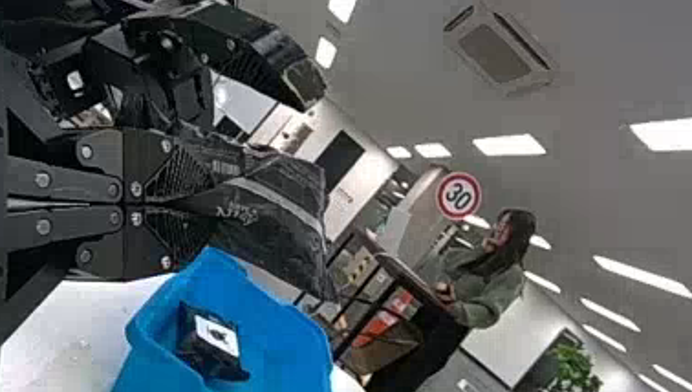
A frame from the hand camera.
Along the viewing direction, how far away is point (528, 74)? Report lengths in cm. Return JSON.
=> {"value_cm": 305.6}
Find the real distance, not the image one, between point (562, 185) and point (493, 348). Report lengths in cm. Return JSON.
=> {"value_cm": 385.8}
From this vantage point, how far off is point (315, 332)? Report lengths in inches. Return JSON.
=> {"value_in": 24.4}
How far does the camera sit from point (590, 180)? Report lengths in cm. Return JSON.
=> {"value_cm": 367.3}
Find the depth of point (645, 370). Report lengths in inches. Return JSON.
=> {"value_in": 251.4}
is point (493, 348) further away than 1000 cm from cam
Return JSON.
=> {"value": false}
